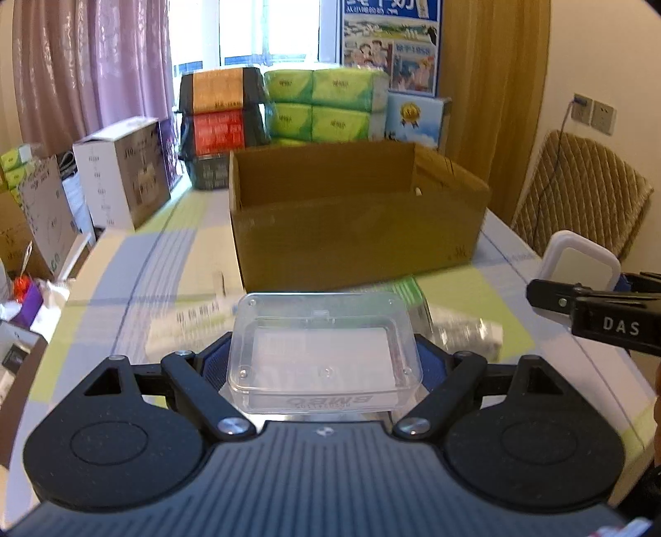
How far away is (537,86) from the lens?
63.8cm

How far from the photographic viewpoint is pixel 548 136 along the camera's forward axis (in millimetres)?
713

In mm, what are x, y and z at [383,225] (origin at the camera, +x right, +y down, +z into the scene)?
(56, -50, 329)

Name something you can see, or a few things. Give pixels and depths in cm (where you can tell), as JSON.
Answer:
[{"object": "clear case", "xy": [324, 343]}, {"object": "carton", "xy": [355, 243], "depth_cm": 33.1}, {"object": "table", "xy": [174, 264], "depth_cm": 42.1}]

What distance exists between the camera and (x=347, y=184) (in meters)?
0.505

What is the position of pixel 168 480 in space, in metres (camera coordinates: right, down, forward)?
(-0.030, 0.038, 0.040)

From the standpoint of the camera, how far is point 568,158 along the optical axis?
0.729 meters

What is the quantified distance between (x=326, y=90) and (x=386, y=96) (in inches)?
4.82

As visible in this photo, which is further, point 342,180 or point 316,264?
point 342,180

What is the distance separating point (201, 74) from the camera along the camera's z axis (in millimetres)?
476

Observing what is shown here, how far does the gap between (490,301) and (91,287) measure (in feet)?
1.931

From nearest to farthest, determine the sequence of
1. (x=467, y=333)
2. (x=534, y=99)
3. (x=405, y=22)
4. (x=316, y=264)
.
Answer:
(x=467, y=333), (x=316, y=264), (x=405, y=22), (x=534, y=99)

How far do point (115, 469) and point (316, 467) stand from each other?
4.0 centimetres

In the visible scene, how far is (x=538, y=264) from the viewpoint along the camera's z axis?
452 mm

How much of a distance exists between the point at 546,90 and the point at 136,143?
1.063 m

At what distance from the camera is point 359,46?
1.742 feet

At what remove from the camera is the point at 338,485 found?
0.147 feet
